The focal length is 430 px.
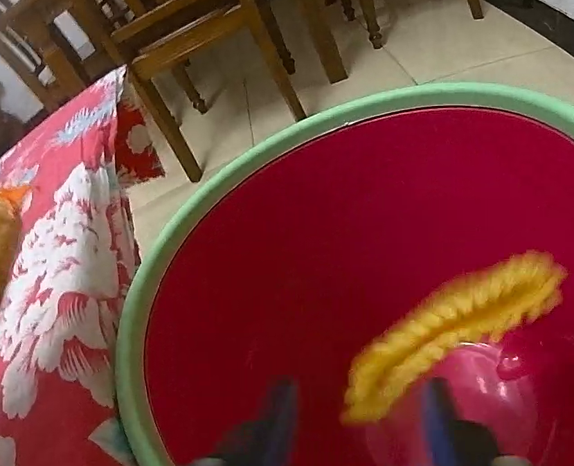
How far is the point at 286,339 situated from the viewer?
0.29m

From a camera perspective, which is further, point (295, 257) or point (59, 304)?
point (295, 257)

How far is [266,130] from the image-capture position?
126.1 cm

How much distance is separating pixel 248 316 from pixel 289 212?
0.07 m

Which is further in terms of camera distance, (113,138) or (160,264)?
(113,138)

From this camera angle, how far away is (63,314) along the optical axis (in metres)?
0.19

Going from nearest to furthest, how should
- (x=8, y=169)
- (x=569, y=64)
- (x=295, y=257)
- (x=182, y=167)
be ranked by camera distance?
(x=295, y=257), (x=8, y=169), (x=569, y=64), (x=182, y=167)

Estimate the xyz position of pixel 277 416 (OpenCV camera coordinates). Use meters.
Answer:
(-0.003, 0.044, 0.097)

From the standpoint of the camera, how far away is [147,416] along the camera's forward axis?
0.17m

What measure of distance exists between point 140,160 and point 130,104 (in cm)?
8.6

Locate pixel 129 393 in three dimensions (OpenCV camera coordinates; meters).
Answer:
(-0.073, 0.069, 0.172)

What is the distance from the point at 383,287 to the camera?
1.069 ft

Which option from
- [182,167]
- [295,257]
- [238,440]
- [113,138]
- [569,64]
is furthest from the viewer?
[182,167]

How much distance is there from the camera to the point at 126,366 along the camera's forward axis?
7.16 inches

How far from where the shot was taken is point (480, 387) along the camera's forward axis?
0.32 metres

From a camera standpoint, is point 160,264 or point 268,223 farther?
point 268,223

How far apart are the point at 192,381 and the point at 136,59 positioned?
95.5cm

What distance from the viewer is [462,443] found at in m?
0.08

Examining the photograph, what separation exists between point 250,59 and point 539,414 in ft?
5.46

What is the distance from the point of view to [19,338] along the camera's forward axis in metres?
0.20

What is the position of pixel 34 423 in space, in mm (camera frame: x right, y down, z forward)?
(-119, 80, 155)

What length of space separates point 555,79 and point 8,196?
1.23 meters

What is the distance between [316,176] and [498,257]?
13.4 centimetres
